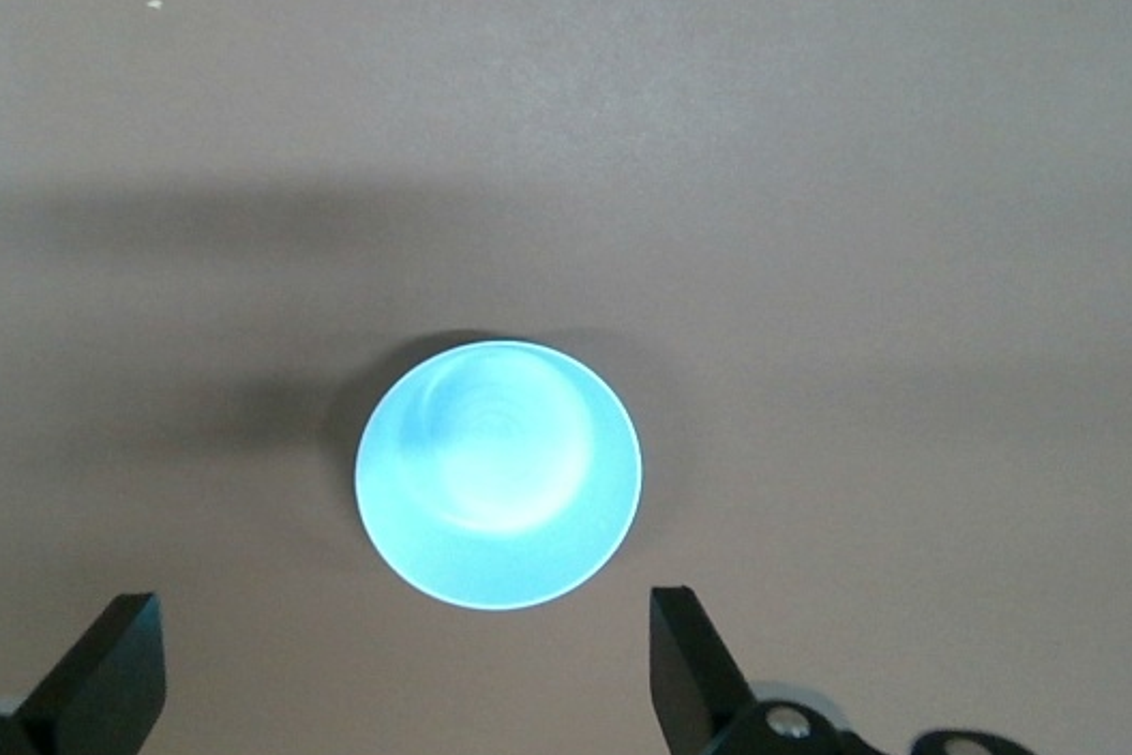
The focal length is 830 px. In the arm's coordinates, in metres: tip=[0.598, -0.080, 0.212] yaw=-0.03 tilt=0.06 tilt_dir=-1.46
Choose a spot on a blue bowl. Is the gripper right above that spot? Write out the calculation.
Blue bowl: pixel (496, 457)
Where the gripper would land: (428, 360)
Error right in the image ≈ 0.031 m
Error up in the image ≈ -0.052 m
Image right, in the arm's axes = (cos(yaw), sin(yaw)) = (cos(-0.03), sin(-0.03)) = (1.000, -0.030)
Image up, in the arm's axes = (-sin(yaw), cos(yaw)) = (0.030, 1.000)
Move = error right × image right + error up × image up = 0.031 × (1.000, -0.030) + (-0.052) × (0.030, 1.000) = (0.029, -0.053) m
Target = tip + move = (0.598, -0.080) + (0.029, -0.053) = (0.627, -0.133) m
Distance to move = √(0.029² + (-0.053)²) = 0.060 m
Lined up (within 0.02 m)? 0.060 ≥ 0.02, so no
